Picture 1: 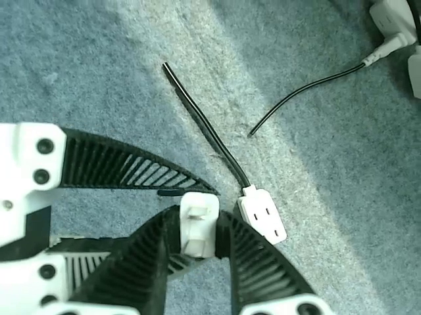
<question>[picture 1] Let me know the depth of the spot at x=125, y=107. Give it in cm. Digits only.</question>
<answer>24.8</answer>
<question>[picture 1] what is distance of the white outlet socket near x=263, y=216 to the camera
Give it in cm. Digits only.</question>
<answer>26.0</answer>
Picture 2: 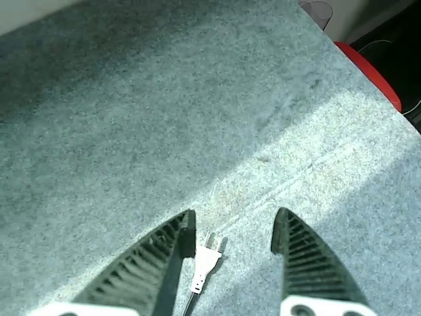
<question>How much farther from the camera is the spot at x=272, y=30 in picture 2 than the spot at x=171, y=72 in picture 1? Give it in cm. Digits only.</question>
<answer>10.2</answer>
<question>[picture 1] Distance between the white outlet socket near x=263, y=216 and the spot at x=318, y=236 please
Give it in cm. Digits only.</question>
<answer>7.3</answer>
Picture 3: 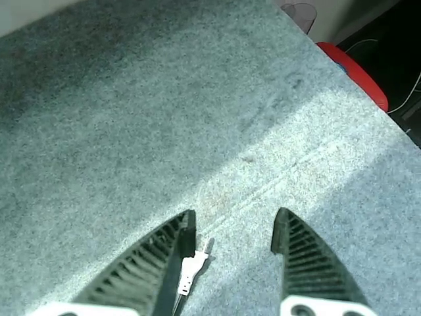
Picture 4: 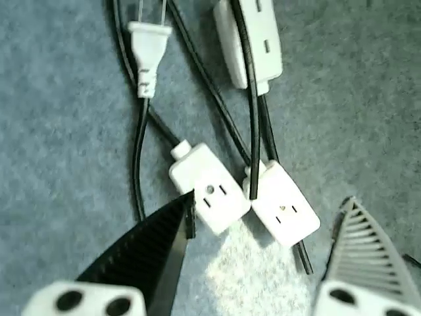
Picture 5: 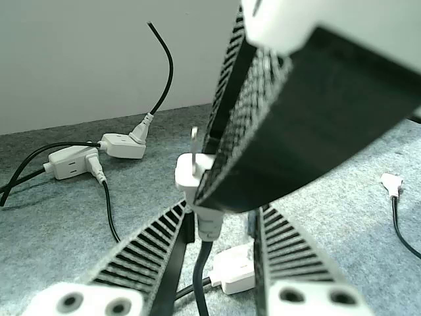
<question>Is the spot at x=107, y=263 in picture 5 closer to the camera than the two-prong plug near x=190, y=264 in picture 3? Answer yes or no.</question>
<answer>Yes</answer>
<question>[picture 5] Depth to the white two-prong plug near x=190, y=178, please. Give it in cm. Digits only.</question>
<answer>10.1</answer>
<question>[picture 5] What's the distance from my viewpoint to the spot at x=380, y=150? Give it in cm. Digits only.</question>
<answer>46.9</answer>
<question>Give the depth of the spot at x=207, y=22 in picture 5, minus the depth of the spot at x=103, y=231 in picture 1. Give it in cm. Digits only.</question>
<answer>23.1</answer>
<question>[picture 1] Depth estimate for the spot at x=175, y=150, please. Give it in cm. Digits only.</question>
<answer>25.8</answer>
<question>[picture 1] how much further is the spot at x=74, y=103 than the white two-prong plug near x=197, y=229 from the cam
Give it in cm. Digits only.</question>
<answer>13.1</answer>
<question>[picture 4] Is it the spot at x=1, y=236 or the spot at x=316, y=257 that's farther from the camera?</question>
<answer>spot at x=316, y=257</answer>
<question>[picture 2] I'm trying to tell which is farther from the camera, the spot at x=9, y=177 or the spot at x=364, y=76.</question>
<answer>spot at x=364, y=76</answer>
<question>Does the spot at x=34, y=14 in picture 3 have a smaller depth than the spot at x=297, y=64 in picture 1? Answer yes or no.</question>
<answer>No</answer>
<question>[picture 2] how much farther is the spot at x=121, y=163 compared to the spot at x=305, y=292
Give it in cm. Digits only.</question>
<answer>20.7</answer>
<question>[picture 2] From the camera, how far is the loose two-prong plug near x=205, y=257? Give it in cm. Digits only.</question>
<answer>26.2</answer>
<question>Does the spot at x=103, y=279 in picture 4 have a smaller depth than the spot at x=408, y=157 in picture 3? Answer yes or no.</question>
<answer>Yes</answer>
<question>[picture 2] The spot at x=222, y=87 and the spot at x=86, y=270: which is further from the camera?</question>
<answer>spot at x=222, y=87</answer>
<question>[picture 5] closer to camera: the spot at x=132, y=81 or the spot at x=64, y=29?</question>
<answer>spot at x=64, y=29</answer>
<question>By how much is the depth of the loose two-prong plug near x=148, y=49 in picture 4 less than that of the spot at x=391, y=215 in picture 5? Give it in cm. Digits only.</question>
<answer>16.5</answer>
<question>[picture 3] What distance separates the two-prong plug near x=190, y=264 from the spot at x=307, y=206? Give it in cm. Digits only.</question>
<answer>12.8</answer>
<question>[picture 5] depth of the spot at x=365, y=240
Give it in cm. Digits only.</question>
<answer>30.0</answer>
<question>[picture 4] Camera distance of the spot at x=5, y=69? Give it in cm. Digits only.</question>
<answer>17.2</answer>
